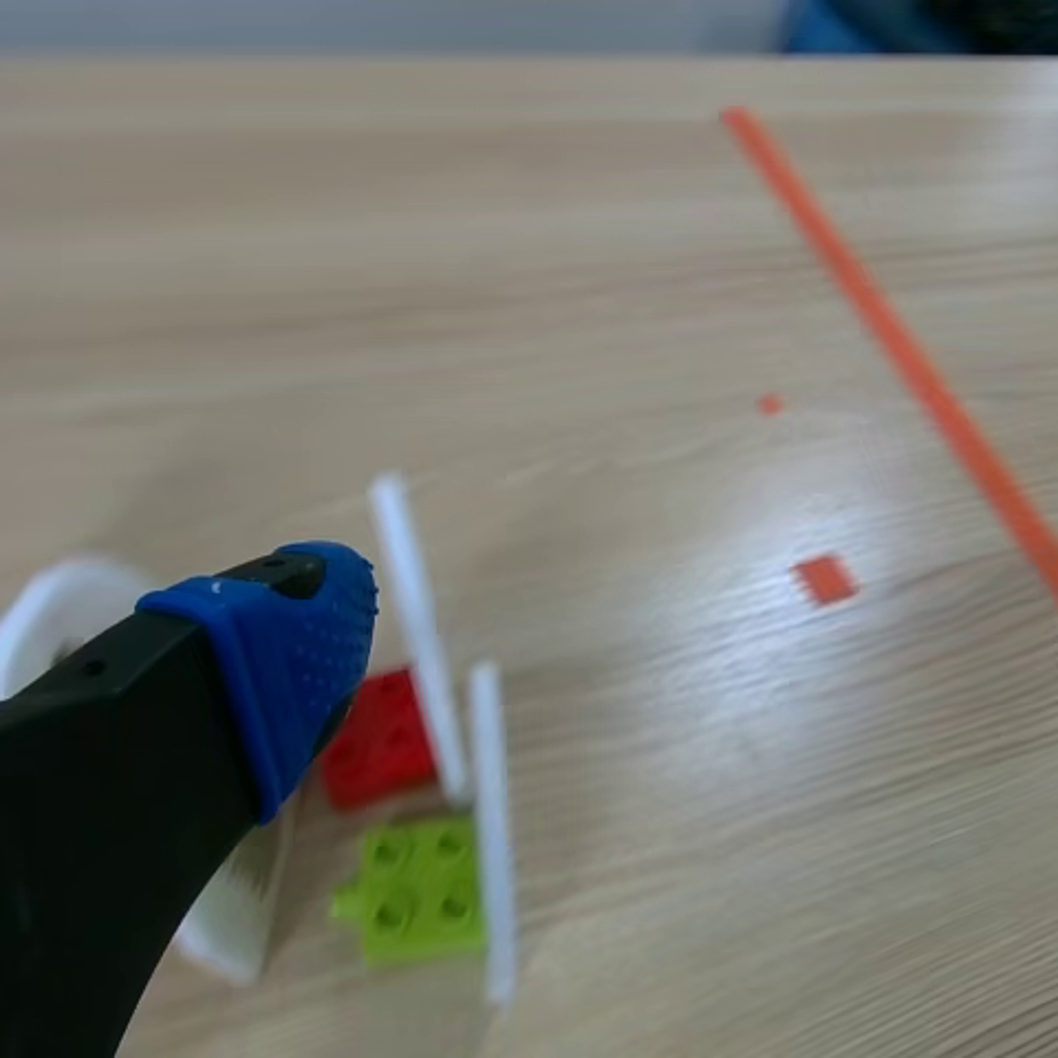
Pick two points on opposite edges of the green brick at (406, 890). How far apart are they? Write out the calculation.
Actual size ≈ 3.8 cm
Edge pixels: (334, 900), (481, 881)
Apparent size = √((481 − 334)² + (900 − 881)²) = 148 px
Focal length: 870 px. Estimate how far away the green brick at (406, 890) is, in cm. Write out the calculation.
Depth = focal length × actual size ÷ apparent size = 870 × 3.8 ÷ 148 = 22.3 cm
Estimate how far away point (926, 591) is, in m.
0.326
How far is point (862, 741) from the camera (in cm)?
28.7
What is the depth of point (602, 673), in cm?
28.5
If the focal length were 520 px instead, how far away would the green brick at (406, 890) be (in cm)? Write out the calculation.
Depth = focal length × actual size ÷ apparent size = 520 × 3.8 ÷ 148 = 13.4 cm
